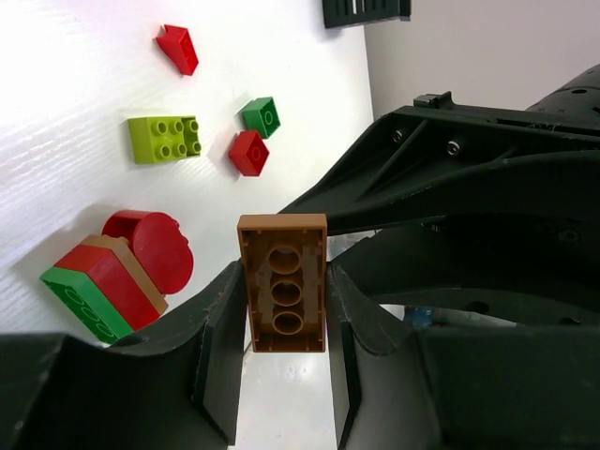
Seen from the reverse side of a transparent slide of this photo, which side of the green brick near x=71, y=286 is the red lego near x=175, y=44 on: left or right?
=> left
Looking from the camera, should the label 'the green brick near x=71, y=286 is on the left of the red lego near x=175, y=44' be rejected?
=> no
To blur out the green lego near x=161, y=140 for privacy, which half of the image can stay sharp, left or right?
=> right
